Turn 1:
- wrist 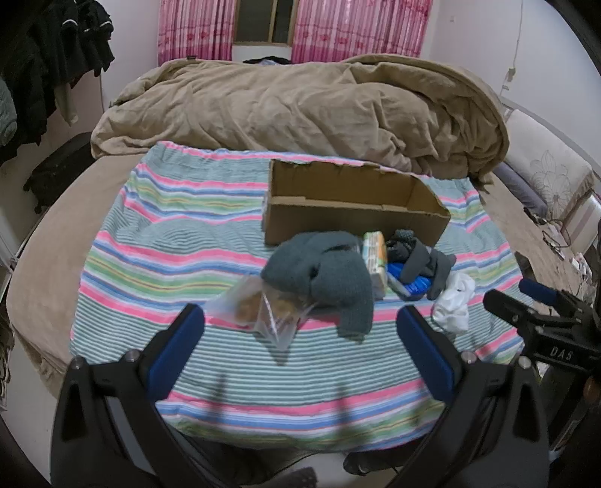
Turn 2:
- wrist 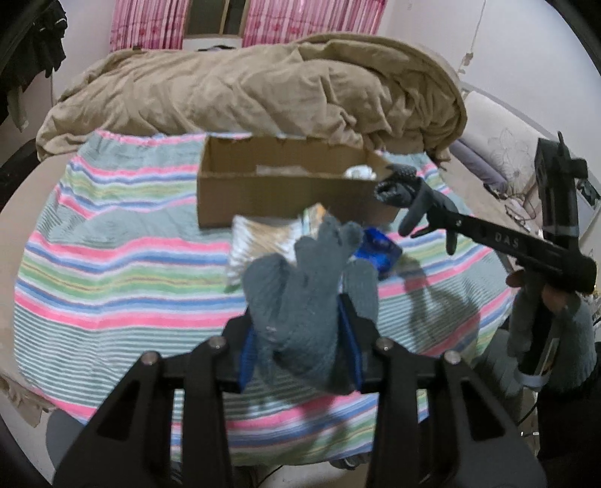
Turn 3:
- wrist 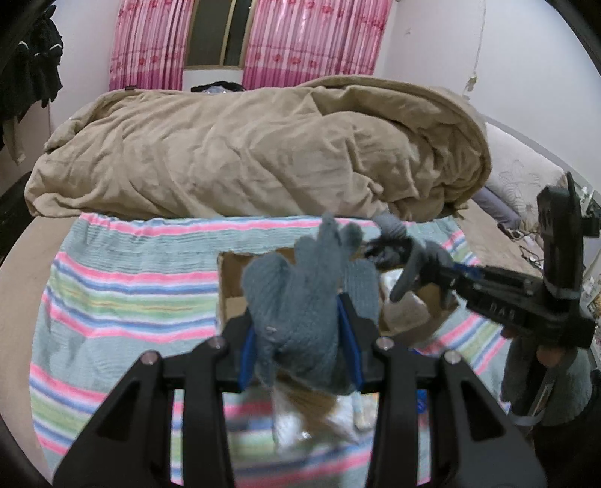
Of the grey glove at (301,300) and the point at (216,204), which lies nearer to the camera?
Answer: grey glove at (301,300)
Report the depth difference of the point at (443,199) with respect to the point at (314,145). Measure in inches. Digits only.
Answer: 8.9
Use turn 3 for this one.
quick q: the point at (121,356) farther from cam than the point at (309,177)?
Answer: no
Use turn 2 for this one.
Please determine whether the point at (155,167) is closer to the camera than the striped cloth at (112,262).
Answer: no
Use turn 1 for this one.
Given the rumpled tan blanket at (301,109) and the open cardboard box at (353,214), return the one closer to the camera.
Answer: open cardboard box
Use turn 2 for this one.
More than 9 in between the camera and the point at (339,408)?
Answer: no
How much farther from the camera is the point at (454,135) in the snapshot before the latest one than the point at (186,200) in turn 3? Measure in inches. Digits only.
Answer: 7.7
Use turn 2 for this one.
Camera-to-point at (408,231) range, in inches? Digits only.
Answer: 7.3
